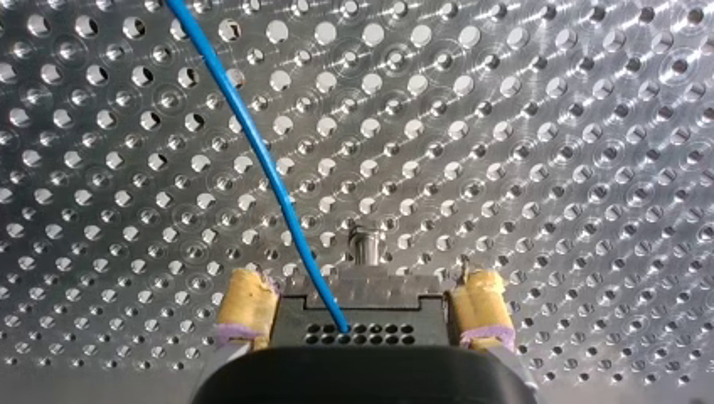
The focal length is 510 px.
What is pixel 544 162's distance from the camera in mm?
237

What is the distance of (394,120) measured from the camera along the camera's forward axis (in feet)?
0.749

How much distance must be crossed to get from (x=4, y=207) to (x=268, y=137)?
141 mm

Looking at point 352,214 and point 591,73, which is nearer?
point 591,73

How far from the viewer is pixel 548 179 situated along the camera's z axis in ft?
0.791

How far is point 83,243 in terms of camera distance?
0.263m

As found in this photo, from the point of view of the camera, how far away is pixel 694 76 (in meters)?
0.217

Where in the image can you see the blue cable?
[271,175]

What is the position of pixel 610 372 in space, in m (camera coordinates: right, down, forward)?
(0.147, 0.092, 0.299)

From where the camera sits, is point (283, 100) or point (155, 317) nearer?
point (283, 100)

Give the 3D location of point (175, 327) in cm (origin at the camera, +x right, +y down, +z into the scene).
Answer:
(-10.4, 6.3, 28.8)

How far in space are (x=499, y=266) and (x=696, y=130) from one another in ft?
0.355

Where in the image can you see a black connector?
[371,324]

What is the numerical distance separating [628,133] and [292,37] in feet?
0.509

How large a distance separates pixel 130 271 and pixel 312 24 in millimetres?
161

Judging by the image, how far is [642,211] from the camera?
248 millimetres

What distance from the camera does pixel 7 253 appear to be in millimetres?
266

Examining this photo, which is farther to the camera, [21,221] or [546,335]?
[546,335]

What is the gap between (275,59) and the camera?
0.711 feet

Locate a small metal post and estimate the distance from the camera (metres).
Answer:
[366,244], 0.249 metres
